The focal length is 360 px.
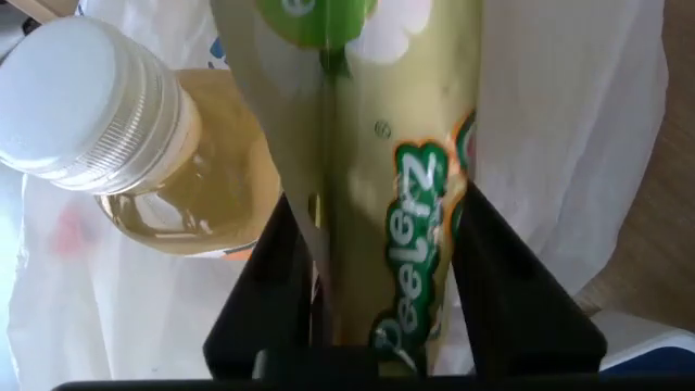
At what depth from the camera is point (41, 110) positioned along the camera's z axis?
0.07 meters

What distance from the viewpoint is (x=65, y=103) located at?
7.0 cm

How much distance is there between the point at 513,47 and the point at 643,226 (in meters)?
0.12

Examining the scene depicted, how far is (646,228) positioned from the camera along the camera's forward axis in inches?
7.26

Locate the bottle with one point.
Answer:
[185,185]

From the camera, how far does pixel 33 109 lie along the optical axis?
7.0 centimetres

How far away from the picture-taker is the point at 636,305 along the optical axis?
176 millimetres

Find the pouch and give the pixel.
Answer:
(380, 162)

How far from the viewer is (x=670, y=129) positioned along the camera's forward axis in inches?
7.61

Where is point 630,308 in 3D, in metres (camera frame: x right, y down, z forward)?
(0.144, 0.058, 0.177)

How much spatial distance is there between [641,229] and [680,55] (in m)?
0.10

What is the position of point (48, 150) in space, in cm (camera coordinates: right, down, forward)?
(-5.7, -0.9, 6.8)

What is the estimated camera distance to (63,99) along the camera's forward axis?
70mm

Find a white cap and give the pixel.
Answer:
(92, 98)

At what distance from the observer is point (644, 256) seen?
18.1 cm
